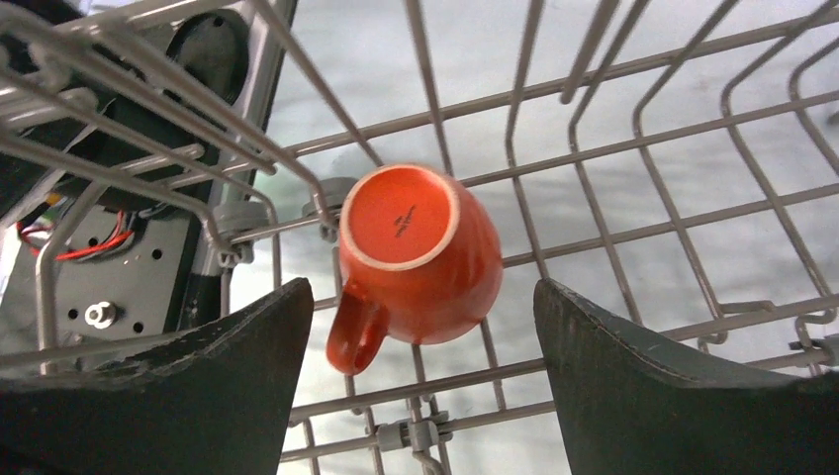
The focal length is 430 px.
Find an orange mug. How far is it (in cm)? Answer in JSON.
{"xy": [420, 247], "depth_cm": 12.1}
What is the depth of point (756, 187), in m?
0.211
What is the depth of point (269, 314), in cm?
11.1
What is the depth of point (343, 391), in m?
0.218
